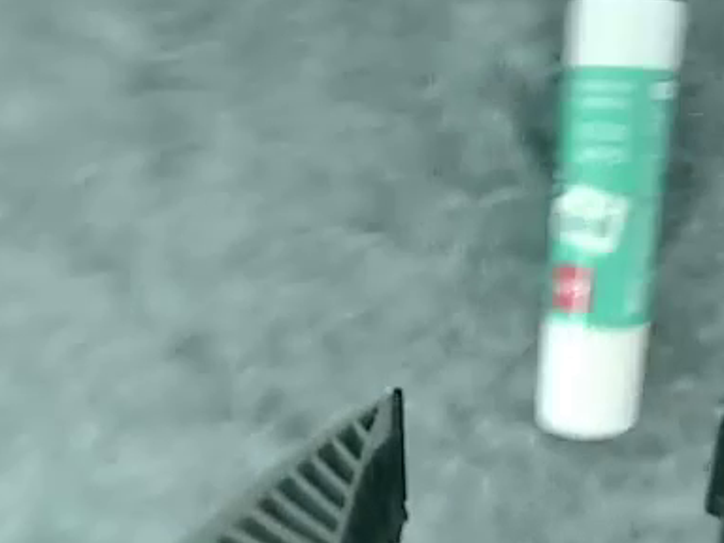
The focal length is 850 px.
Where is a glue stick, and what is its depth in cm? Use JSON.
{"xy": [604, 236], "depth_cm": 15.9}
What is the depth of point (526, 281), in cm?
17.8
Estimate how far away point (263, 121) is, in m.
0.18
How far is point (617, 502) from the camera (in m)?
0.19
